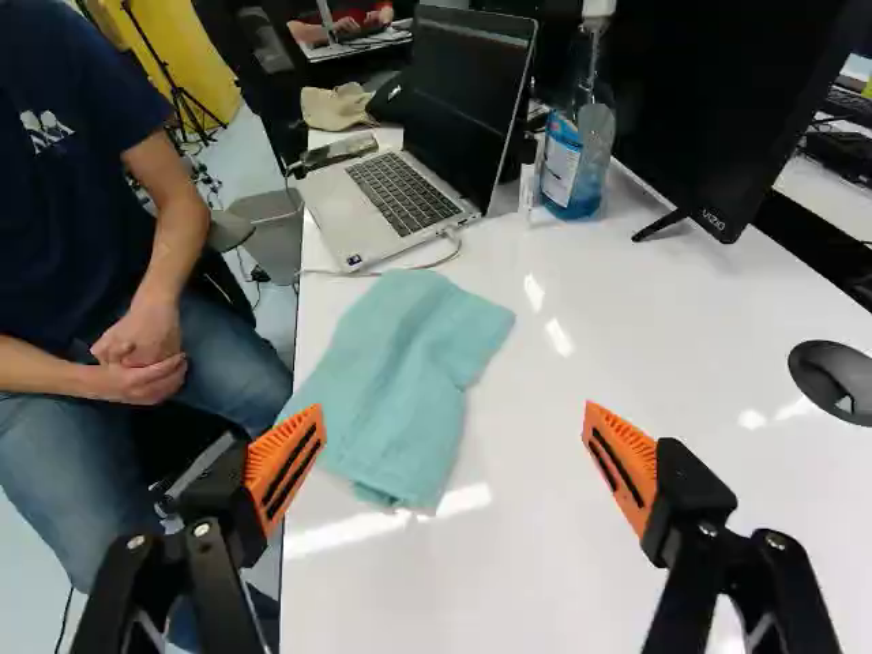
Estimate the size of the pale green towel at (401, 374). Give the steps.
True size: about 23.1 cm
Edges: (347, 482), (450, 280)
Size in the image = sqrt((450 - 347)^2 + (482 - 280)^2) = 227 px
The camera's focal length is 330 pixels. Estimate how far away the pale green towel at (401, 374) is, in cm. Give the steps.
Distance from the camera = focal length * true size / size in the image = 330 * 23.1 / 227 = 33.6 cm
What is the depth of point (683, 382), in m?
0.297
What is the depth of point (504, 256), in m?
0.433
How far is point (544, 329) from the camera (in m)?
0.351
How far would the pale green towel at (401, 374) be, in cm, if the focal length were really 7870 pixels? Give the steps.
Distance from the camera = focal length * true size / size in the image = 7870 * 23.1 / 227 = 800.9 cm
